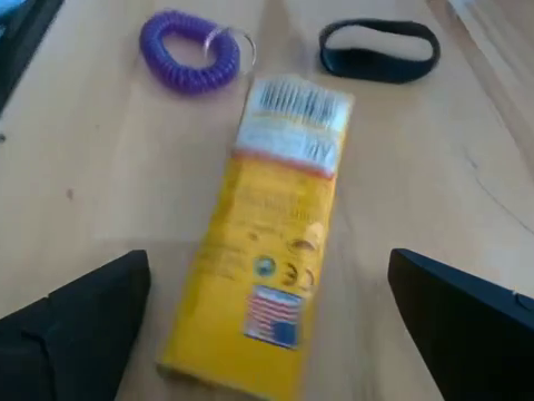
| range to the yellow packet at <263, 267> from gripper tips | 1.3 centimeters |
